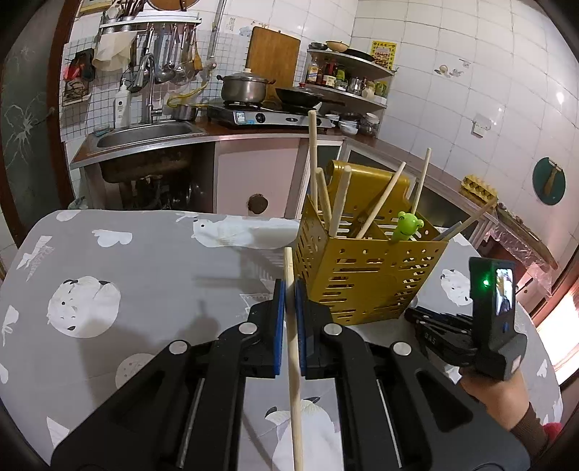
**Between the spot at pixel [187, 157] and the spot at pixel [413, 183], what's the distance in inches? Roughly is fine.**
47

**Can you measure the spot at pixel [263, 147] to the spot at pixel [337, 56] in inches? Roughly is fine.**
43

**Report the depth value at the spot at pixel [413, 183]. Answer in inches. Roughly is fine.**
44

**what depth is the spot at pixel [383, 131] at
Answer in inches. Roughly is fine.**
66

